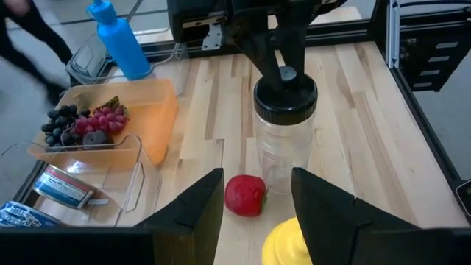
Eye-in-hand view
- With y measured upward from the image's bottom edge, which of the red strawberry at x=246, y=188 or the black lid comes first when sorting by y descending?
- the black lid
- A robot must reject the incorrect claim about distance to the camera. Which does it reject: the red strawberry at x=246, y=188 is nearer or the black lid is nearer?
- the red strawberry is nearer
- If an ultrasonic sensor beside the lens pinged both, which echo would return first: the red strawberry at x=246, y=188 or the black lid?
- the black lid
